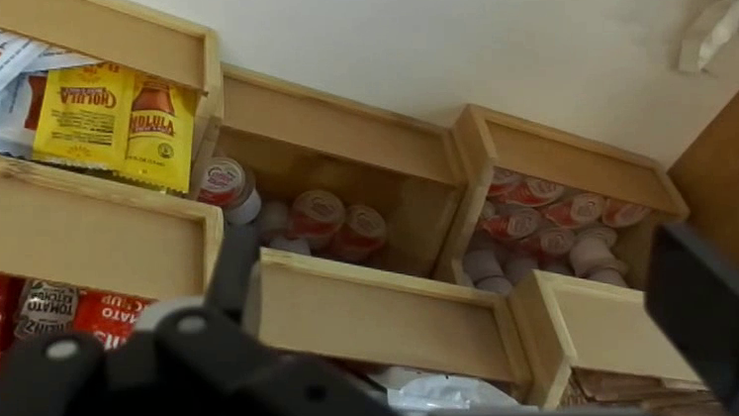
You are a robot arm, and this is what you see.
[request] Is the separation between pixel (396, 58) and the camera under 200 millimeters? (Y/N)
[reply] N
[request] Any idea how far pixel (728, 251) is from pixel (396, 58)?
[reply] Around 240 millimeters
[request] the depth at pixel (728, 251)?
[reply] Around 466 millimeters
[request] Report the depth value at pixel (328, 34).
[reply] Around 393 millimeters
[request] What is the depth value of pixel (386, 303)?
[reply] Around 341 millimeters
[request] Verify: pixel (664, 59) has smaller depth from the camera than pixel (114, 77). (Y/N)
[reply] N
